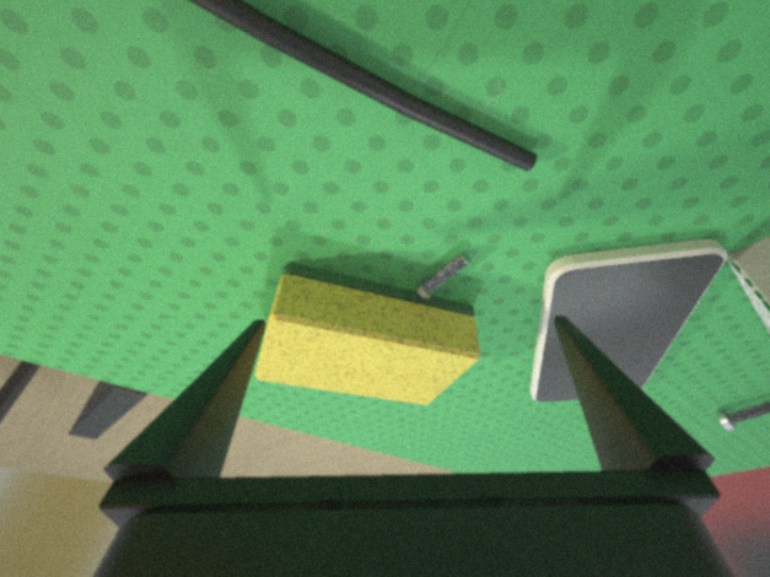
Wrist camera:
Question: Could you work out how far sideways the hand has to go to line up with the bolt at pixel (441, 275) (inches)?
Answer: Right 0.5 inches.

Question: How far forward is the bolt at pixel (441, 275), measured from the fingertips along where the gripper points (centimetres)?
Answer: About 3.1 centimetres.

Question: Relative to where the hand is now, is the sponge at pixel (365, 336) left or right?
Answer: Left.

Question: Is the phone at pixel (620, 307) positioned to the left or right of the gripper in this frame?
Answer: Right.

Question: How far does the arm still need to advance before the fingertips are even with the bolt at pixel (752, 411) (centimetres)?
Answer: About 6.7 centimetres.

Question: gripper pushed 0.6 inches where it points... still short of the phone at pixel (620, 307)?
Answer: Yes.

